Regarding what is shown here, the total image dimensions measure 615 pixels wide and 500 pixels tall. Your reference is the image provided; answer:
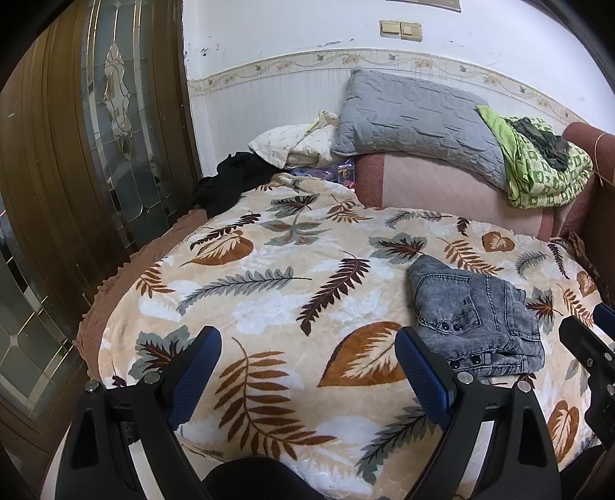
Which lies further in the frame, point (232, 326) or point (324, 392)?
point (232, 326)

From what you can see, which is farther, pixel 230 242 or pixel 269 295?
pixel 230 242

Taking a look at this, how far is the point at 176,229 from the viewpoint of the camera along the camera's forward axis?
0.626 m

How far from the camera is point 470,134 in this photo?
516 millimetres

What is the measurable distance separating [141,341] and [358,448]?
377 mm

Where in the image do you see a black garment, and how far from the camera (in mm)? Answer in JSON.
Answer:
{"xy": [227, 185], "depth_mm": 719}

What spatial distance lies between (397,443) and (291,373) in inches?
6.56

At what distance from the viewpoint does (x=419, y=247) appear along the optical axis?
520mm

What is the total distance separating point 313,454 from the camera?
8.06 inches

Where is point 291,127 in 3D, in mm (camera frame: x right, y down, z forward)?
(-54, -505, 765)

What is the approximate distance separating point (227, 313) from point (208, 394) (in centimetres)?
14.6

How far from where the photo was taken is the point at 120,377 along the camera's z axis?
0.273 meters

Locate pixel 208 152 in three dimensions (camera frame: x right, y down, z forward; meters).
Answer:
(-0.551, -0.628, 1.142)

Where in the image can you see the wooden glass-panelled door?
(96, 135)

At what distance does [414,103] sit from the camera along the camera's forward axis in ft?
1.924

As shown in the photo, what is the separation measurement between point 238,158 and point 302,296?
62.4cm

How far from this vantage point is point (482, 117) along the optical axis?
0.513 meters

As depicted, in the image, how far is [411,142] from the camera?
0.601 m

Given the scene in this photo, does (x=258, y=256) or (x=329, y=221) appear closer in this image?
(x=258, y=256)
